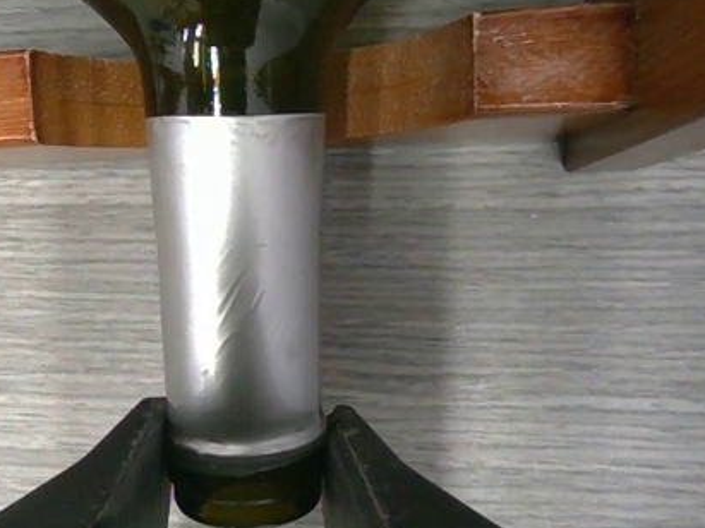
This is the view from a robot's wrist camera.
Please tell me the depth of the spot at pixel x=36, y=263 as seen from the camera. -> 6.3 inches.
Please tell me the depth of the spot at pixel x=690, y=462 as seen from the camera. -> 6.2 inches.
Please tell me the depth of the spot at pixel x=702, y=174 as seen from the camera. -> 6.2 inches.
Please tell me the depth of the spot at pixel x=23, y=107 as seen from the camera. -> 4.6 inches.
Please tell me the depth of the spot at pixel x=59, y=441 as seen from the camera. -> 6.3 inches.
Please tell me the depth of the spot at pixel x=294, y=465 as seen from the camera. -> 4.9 inches.
